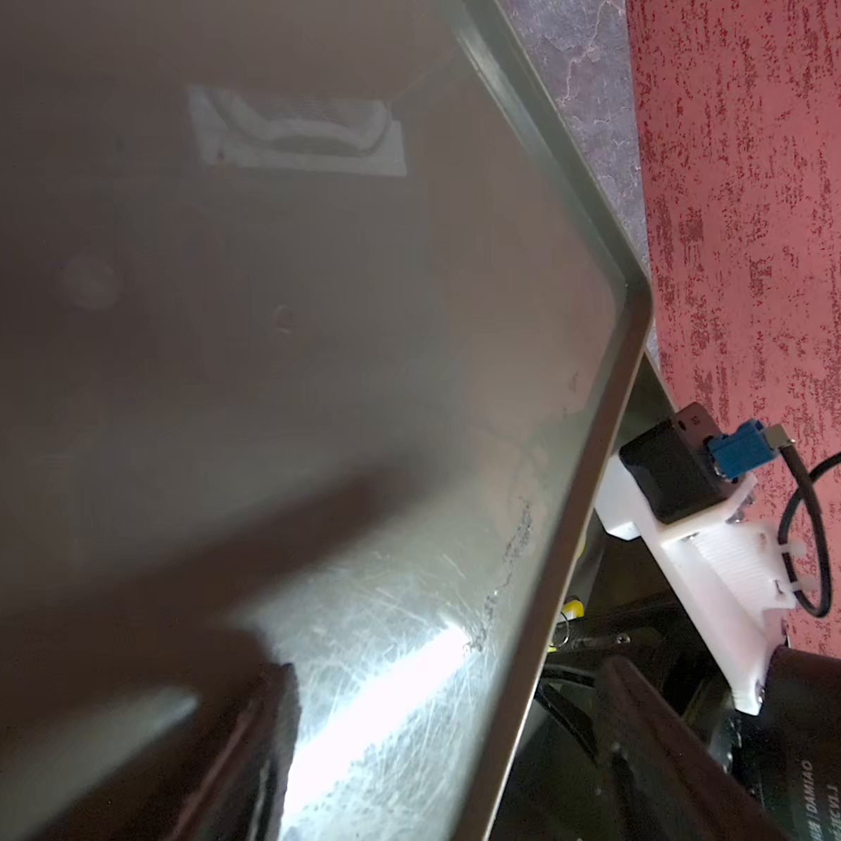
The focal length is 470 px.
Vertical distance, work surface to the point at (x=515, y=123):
0.0 cm
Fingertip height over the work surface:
2.1 cm
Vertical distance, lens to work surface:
8.9 cm
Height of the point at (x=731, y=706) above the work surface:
4.2 cm
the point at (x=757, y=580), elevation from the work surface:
4.4 cm
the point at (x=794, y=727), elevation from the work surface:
5.7 cm
